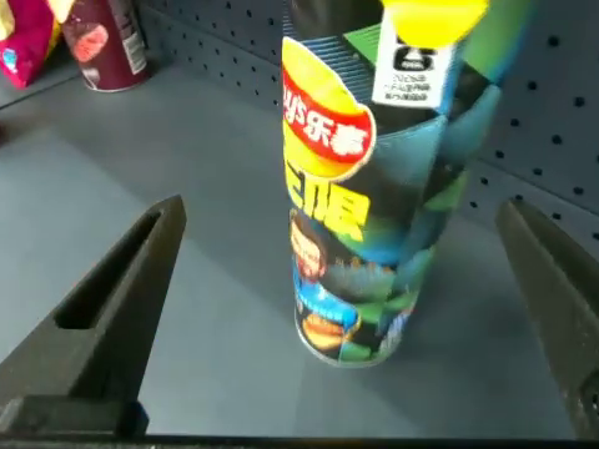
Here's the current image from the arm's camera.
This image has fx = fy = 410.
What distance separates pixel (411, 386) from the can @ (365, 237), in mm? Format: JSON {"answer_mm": 135}
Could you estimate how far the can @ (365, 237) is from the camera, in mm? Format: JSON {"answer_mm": 131}
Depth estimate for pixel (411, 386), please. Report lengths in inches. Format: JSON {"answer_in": 8.9}
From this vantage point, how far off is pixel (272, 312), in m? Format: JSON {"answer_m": 0.256}
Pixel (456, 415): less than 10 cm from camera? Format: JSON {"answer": false}
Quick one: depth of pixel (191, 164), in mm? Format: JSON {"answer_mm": 349}
